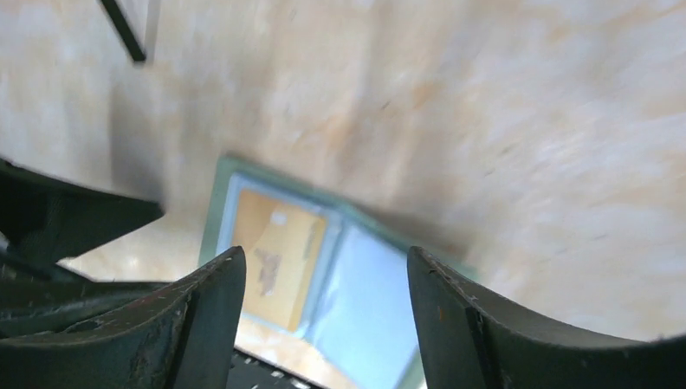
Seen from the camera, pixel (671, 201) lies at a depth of 16.9 cm.
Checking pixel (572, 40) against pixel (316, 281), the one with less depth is pixel (572, 40).
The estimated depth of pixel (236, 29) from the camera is 19.6 cm.
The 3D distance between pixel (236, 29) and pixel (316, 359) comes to 21.1 cm.
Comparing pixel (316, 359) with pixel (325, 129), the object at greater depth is pixel (316, 359).
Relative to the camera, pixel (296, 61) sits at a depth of 19.3 cm.
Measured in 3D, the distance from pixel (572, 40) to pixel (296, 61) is 12.6 cm.
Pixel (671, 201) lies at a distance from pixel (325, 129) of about 16.5 cm.
